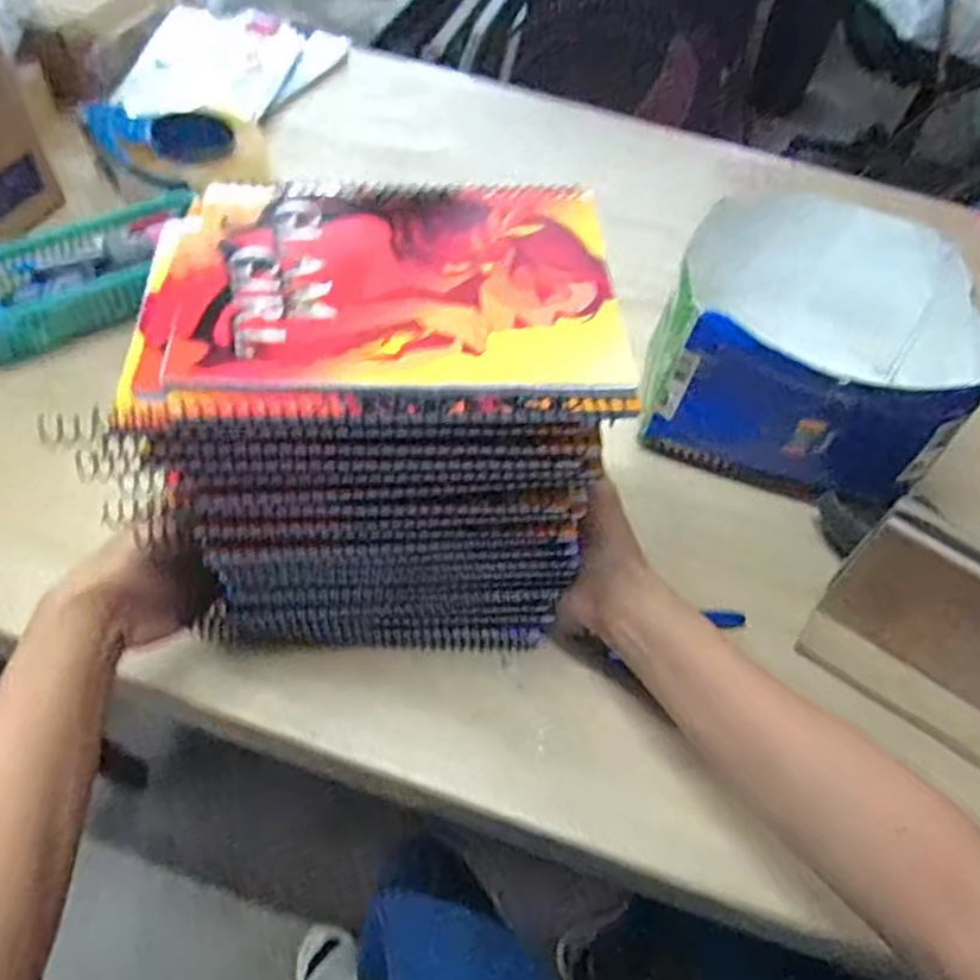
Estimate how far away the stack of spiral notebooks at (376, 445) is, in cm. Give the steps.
Opposite edges: (46, 418), (635, 415)
Physical size ≈ 34.0 cm
Apparent size = √((635 − 46)² + (418 − 415)²) = 589 px
Focal length ≈ 740 px
Distance = focal length × physical size / apparent size = 740 × 34.0 / 589 = 42.7 cm
